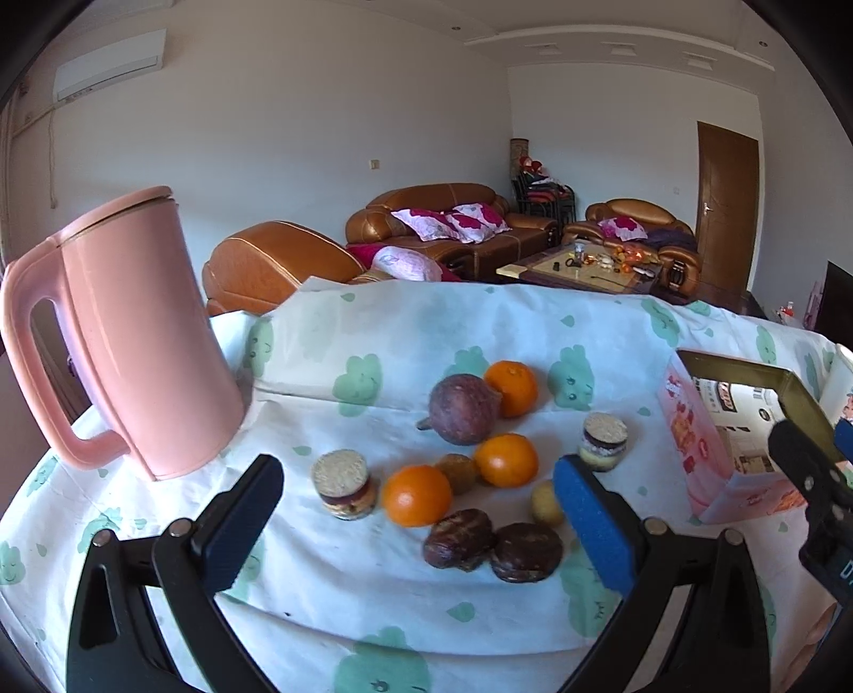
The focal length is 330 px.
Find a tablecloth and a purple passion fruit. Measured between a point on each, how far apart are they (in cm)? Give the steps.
Tablecloth: at (331, 576), depth ≈ 14.5 cm
Purple passion fruit: at (463, 410), depth ≈ 20.5 cm
Gap in the image plane ≈ 11.4 cm
Depth gap = 20.5 − 14.5 = 6.0 cm
Distance = √(gap in the image plane² + depth gap²) = √(11.4² + 6.0²) = 12.9 cm
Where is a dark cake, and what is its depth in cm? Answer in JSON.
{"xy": [459, 538], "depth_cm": 13.3}
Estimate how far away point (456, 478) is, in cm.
18.5
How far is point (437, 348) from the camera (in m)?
0.288
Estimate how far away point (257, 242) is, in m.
1.072
